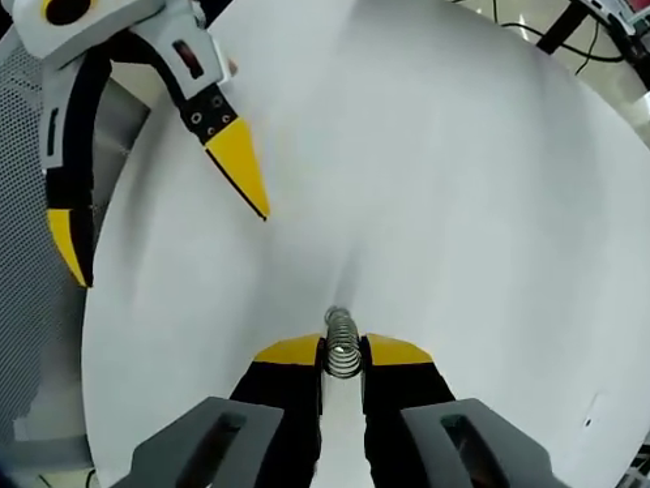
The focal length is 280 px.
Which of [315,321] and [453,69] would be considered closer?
[315,321]

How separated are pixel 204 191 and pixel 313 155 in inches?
3.35

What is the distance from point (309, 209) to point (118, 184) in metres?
0.170

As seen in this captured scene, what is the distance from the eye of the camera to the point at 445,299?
18.4cm

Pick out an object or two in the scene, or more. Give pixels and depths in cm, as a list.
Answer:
- spring [345, 341]: 11.2 cm

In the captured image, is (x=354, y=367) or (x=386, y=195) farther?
(x=386, y=195)

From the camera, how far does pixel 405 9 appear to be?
0.216 m

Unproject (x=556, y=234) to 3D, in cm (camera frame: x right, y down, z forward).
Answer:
(21.9, -0.3, 19.4)

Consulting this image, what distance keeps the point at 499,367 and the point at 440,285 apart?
0.096 metres

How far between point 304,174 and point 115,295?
0.182 m

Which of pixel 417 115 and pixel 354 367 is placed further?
pixel 417 115

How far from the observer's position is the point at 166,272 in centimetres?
17.8

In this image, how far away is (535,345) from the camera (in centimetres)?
18.2

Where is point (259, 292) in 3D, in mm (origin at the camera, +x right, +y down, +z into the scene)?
(-44, 33, 180)

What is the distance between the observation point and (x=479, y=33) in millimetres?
219

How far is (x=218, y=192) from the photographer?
187 millimetres

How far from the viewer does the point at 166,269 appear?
179mm

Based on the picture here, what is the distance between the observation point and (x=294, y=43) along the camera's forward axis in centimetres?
20.5
